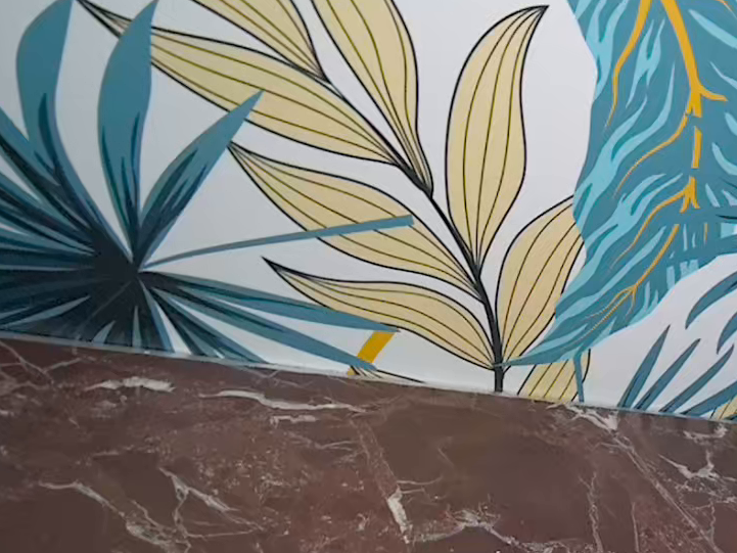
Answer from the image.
Q: From the viewpoint of this shot, is point <503, 372> under 2000 millimeters away?
A: Yes
Q: Straight-line distance, point <63, 353> to point <320, 530>, in mm? Tell me briefly.
A: Around 239 millimeters, point to point.
Q: How far is point <324, 439> away from point <576, 451>, in mm? Tell me briefly.
A: Around 253 millimeters.
Q: i need the depth for point <324, 439>
[mm] Tell me briefly.
A: It's 574 millimeters away.
Q: quick check: point <189, 436> or point <576, 451> closer to cam? Tell me briefly.
A: Point <189, 436> is the nearer one.
Q: Under 800 millimeters from the camera, point <63, 353>?
A: Yes
Q: Camera-to-point <146, 417> range, in mm? Tell me briefly.
A: The camera is 551 millimeters from point <146, 417>.
Q: In this picture, how far from the camera is point <320, 530>, in mm? Tell me briefly.
A: Its depth is about 491 millimeters.
